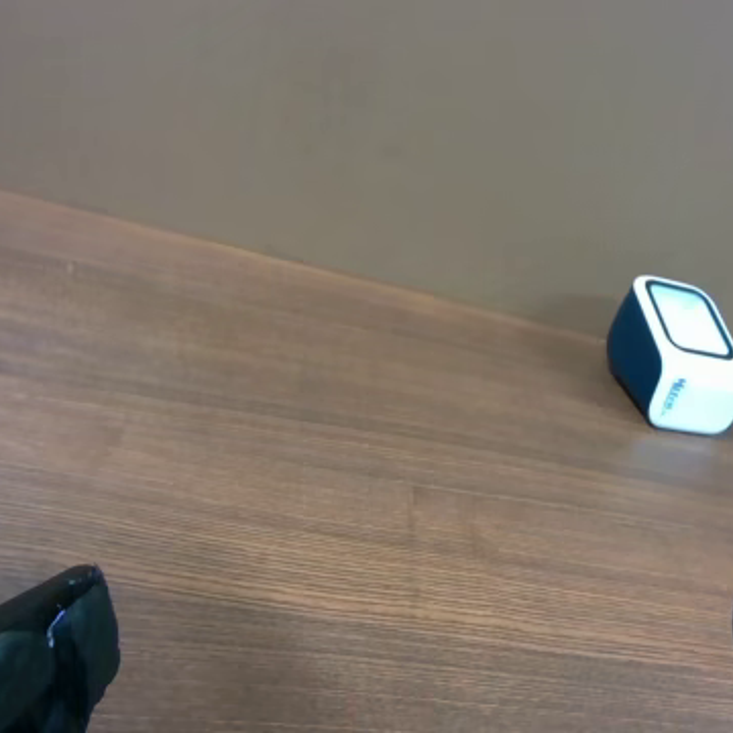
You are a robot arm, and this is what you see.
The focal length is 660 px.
### To grasp the scanner seen at (x=677, y=355), what opening width is needed? (Unit: meters) Leave out the unit.
0.100

### Depth estimate for the scanner seen at (x=677, y=355), please. (Unit: meters) Leave out the unit.
0.524

